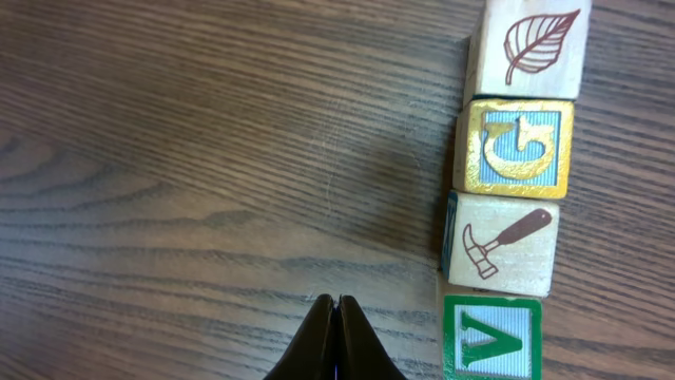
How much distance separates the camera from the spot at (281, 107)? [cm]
The spot at (281, 107) sits about 15.2 centimeters away.

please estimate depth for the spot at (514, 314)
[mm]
Close to 107 millimeters.

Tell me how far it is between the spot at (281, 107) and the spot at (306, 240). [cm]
It comes to 6.0 centimeters.

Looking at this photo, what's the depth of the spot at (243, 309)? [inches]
That's 6.3 inches.

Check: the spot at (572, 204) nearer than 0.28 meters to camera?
Yes

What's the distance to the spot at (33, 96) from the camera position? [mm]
181 millimeters or so.

